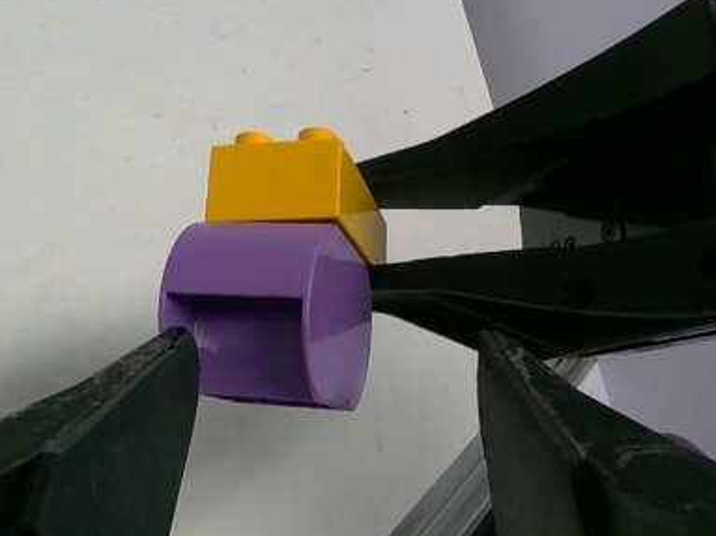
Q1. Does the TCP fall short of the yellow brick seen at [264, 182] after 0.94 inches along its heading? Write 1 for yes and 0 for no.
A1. 1

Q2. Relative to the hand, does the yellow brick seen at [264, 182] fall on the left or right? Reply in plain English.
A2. The yellow brick seen at [264, 182] lies to the gripper's left.

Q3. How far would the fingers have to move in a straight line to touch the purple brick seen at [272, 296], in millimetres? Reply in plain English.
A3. Measured from the fingertips, the purple brick seen at [272, 296] is 17 millimetres away.

